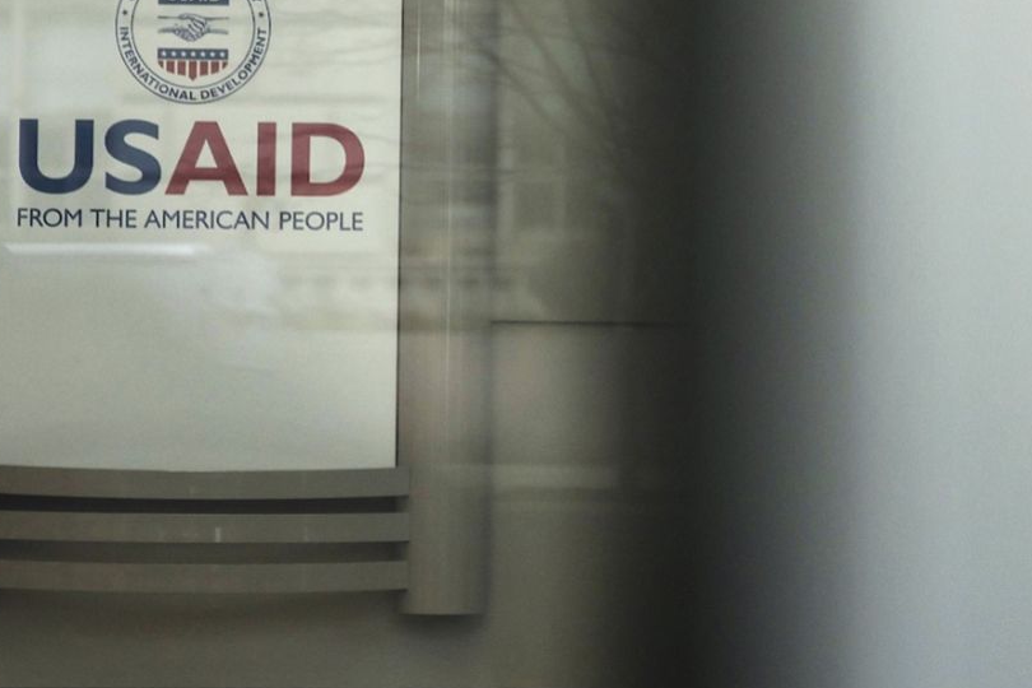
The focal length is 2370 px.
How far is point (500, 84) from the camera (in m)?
3.517
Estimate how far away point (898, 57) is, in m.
3.122
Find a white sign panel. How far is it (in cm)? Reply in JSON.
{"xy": [190, 143], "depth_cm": 350.1}
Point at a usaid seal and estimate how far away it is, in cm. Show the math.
Location: (193, 26)
Endpoints: (116, 9), (266, 42)
Span in pixels = √((266 − 116)² + (42 − 9)²) = 154 px
Physical span ≈ 22.9 cm
Depth = focal length × physical span / span in pixels = 2370 × 22.9 / 154 = 352.4 cm
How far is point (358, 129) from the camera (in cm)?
350.1
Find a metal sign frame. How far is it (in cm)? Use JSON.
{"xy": [435, 179], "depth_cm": 349.9}
